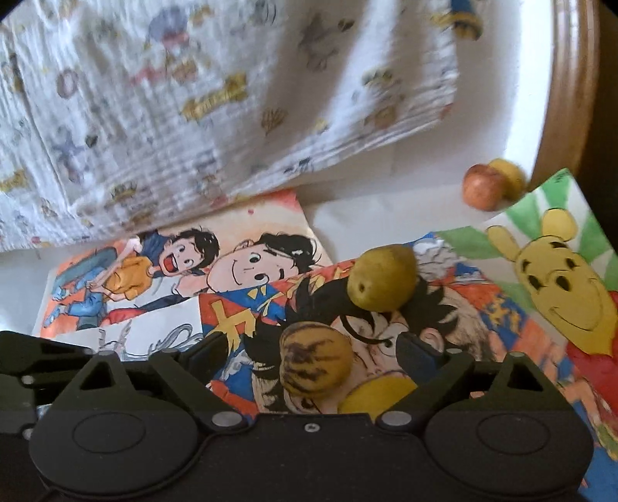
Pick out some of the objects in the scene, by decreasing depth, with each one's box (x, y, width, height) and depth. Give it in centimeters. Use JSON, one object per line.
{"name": "yellow fruit", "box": [489, 158, 37, 42], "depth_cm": 33.9}
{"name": "red apple", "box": [462, 164, 46, 47], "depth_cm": 32.7}
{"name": "colorful cartoon drawing", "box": [43, 229, 176, 100], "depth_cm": 30.0}
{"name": "colorful cartoon drawing", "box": [298, 12, 57, 59], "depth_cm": 23.1}
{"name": "yellow fruit", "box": [347, 244, 70, 68], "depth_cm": 21.5}
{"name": "yellow fruit", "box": [280, 322, 74, 77], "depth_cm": 17.1}
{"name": "colorful cartoon drawing", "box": [238, 277, 220, 141], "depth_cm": 16.0}
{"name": "yellow fruit", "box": [338, 375, 80, 46], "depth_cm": 14.9}

